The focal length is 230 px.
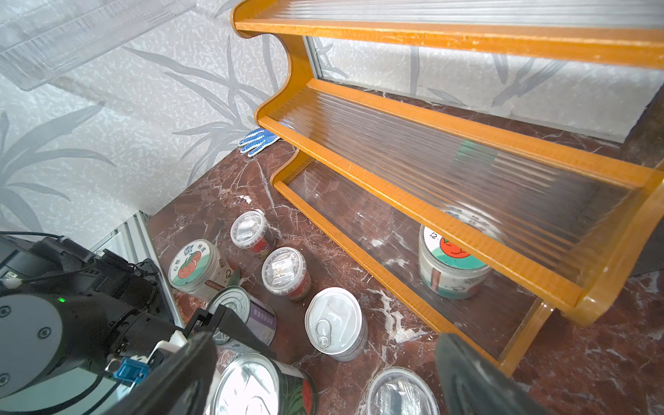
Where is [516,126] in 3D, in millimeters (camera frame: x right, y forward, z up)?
(384, 465, 156)

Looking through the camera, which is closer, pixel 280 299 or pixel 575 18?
pixel 575 18

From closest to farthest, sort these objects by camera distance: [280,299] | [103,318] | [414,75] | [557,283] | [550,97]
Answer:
[557,283]
[103,318]
[280,299]
[550,97]
[414,75]

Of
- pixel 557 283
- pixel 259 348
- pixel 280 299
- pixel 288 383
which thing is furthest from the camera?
pixel 280 299

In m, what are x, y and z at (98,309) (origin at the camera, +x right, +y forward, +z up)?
(-0.189, 0.195, -0.078)

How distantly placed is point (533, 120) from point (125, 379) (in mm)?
719

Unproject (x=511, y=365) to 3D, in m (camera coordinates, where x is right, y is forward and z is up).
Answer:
(0.194, 0.241, -0.150)

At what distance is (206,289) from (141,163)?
18.75 inches

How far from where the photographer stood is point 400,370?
24.4cm

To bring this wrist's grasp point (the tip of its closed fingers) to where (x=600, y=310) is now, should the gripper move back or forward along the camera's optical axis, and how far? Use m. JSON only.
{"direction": "forward", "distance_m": 0.053}

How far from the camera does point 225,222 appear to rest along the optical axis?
0.552m

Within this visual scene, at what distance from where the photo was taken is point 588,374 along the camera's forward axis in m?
0.249

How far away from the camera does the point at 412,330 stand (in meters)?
0.319

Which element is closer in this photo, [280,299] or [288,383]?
[288,383]

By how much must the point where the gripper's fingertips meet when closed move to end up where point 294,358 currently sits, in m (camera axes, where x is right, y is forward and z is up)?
(-0.045, 0.248, -0.153)

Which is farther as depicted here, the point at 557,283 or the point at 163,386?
the point at 557,283

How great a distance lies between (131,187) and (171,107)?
9.43 inches

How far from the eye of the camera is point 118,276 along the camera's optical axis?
16.22 inches

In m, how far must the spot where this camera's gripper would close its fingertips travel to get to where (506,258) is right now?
0.175

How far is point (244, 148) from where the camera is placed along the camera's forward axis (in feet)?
2.335

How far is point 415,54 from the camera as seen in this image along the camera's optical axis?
1.899ft

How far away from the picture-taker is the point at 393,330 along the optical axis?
326 mm

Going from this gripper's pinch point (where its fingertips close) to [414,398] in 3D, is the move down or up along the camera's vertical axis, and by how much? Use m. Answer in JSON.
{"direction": "down", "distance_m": 0.125}

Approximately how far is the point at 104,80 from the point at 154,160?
0.653 feet

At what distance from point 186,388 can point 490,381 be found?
94 millimetres

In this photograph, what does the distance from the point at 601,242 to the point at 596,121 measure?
398 mm

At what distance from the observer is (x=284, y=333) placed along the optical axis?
0.368 meters
